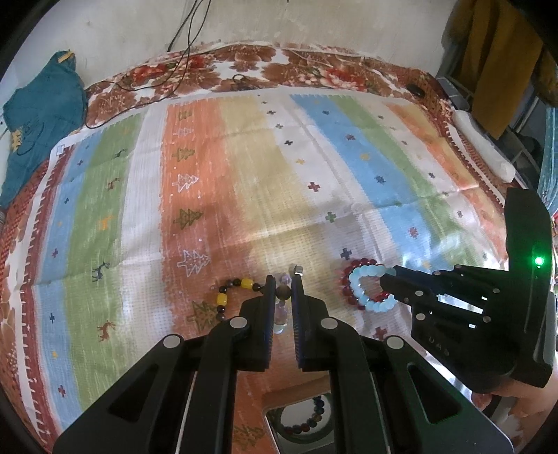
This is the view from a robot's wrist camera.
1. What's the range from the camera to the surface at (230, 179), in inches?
The surface at (230, 179) sits about 12.5 in away.
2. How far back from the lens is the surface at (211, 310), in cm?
The surface at (211, 310) sits about 22.1 cm away.
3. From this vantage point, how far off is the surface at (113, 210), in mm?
I'd say 260 mm.
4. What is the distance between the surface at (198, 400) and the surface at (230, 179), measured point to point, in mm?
It comes to 311 mm.
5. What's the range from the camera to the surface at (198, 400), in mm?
The camera is 39 mm from the surface at (198, 400).
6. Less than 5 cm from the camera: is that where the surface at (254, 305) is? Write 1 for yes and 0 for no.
0
